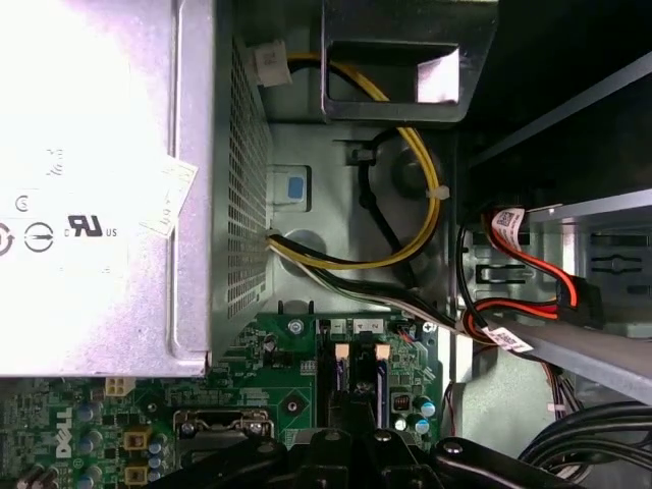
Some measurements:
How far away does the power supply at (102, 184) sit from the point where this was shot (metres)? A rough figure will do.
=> 0.08 metres.
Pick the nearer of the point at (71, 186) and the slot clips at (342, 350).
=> The point at (71, 186).
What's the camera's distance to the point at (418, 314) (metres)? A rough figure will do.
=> 0.21 metres.
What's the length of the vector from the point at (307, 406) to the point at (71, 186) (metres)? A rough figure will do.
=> 0.18 metres.
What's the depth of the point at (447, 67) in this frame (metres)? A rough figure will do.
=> 0.08 metres.
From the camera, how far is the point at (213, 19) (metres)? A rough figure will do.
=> 0.08 metres.
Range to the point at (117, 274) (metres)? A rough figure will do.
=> 0.08 metres.
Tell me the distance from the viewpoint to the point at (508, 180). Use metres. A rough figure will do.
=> 0.18 metres.
